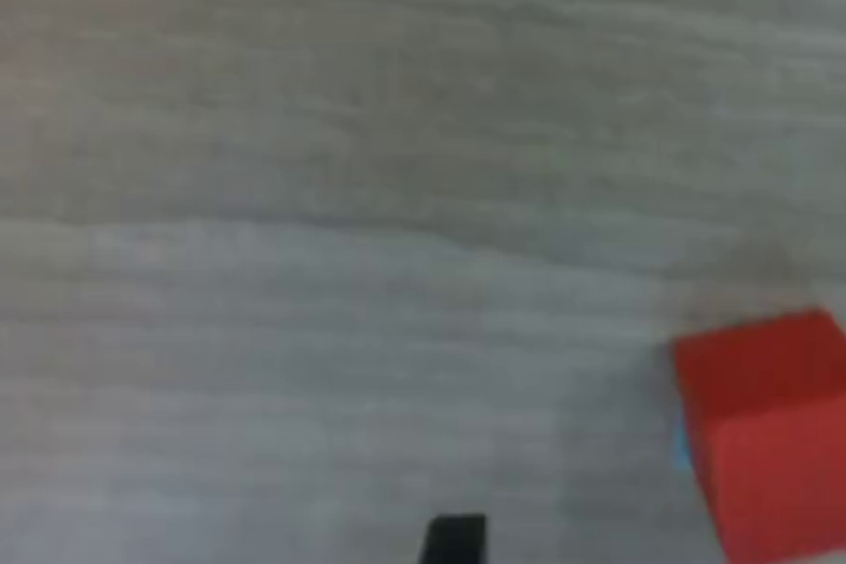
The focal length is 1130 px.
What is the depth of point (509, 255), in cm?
17.3
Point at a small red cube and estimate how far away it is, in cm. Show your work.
Position in the image: (785, 401)
Edges: (765, 321), (815, 554)
Span in the image = √((815 − 765)² + (554 − 321)²) = 238 px
Actual span ≈ 3.5 cm
Depth = focal length × actual span ÷ span in the image = 1130 × 3.5 ÷ 238 = 16.6 cm
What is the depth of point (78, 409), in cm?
17.4
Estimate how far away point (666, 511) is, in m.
0.189
